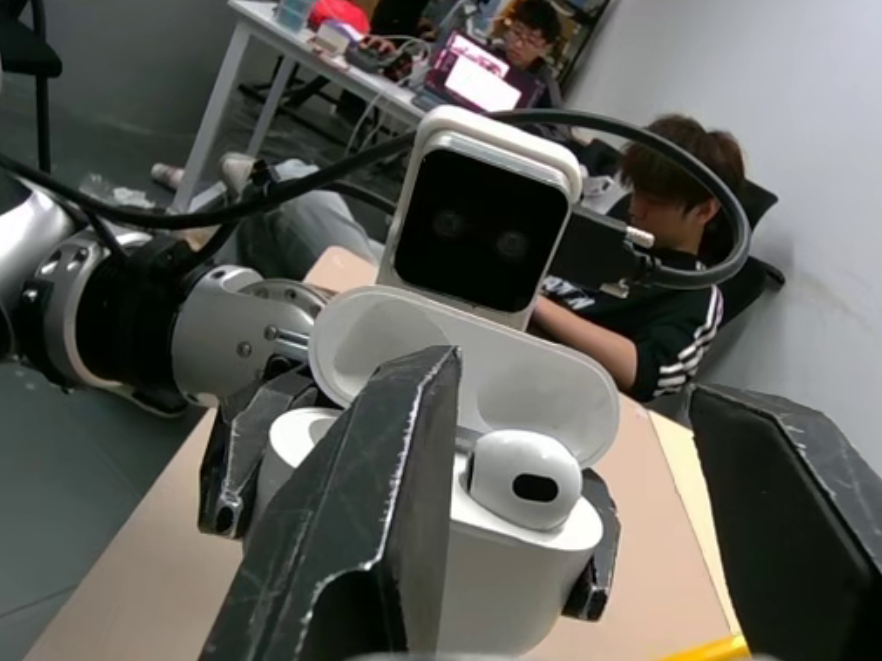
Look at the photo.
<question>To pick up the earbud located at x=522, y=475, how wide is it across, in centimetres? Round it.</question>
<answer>2 centimetres</answer>
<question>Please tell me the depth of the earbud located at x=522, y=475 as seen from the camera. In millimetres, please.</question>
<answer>116 millimetres</answer>
